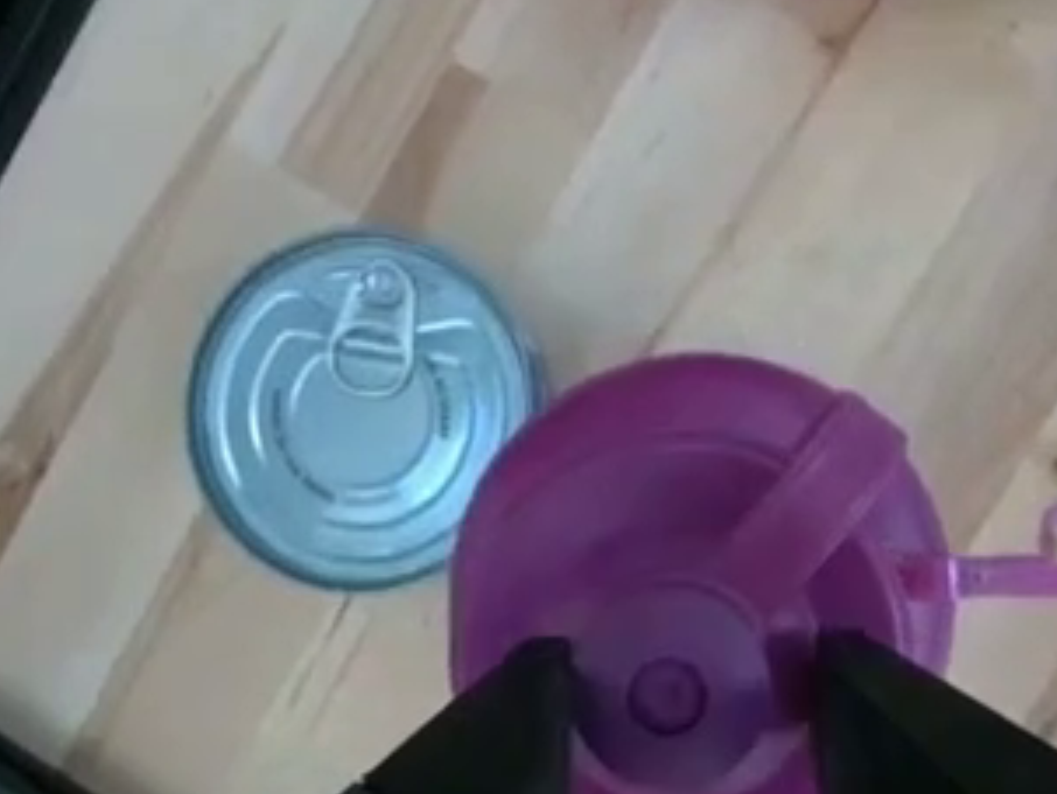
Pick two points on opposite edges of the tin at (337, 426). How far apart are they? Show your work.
Physical size ≈ 8.4 cm
Endpoints: (260, 554), (444, 252)
Apparent size = sqrt((444 - 260)^2 + (554 - 252)^2) = 354 px
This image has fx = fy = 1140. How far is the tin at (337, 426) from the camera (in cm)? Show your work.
Depth = focal length * physical size / apparent size = 1140 * 8.4 / 354 = 27.1 cm
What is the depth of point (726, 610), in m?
0.100
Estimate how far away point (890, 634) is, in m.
0.111
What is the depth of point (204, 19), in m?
0.303
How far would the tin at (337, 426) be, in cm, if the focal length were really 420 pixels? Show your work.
Depth = focal length * physical size / apparent size = 420 * 8.4 / 354 = 10.0 cm
